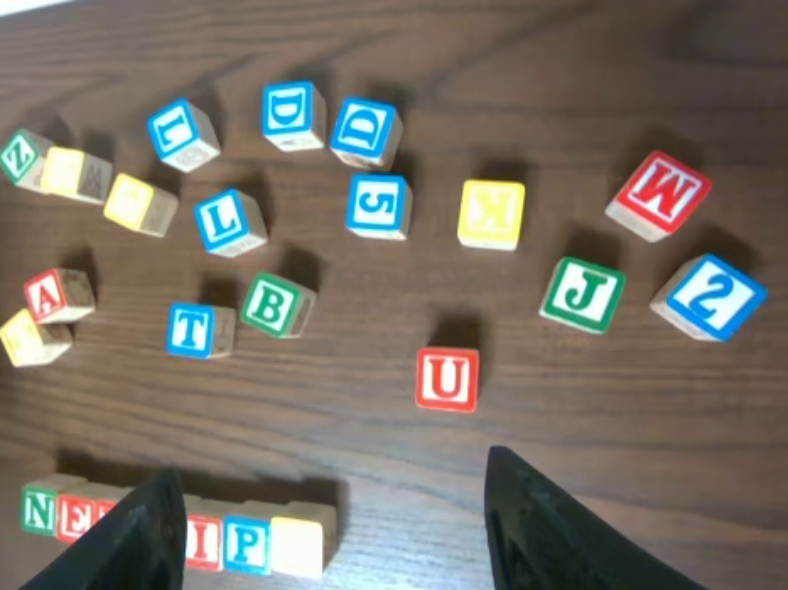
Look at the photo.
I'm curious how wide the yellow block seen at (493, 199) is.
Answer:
About 0.029 metres
